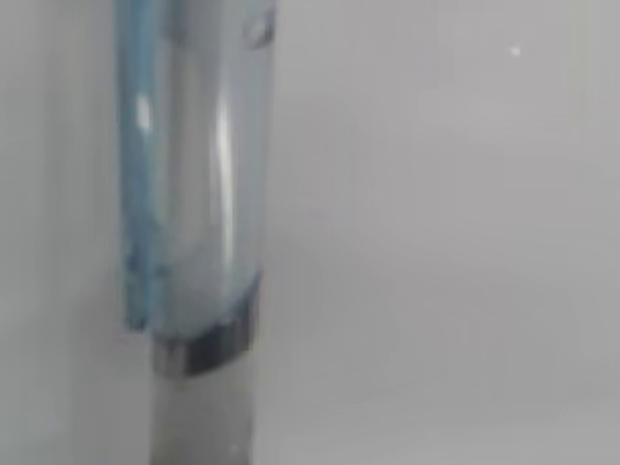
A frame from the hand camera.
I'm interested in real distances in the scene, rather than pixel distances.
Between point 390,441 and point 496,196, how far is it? 0.038 m
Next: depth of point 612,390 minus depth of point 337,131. 0.024 m
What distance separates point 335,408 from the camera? 0.140 m
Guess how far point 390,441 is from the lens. 0.144 m
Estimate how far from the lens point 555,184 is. 0.133 m
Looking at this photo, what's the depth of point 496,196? 0.132 m
